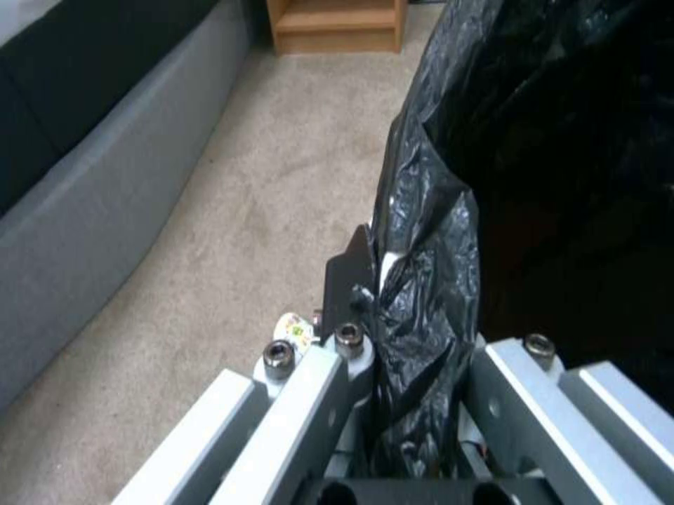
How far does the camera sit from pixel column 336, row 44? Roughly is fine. 106 centimetres
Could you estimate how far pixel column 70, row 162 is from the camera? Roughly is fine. 52 centimetres
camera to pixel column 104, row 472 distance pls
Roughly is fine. 45 centimetres
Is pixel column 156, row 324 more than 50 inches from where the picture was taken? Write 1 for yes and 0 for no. 0
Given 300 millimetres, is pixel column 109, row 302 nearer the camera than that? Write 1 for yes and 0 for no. 0
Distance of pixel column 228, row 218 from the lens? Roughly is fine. 70 centimetres
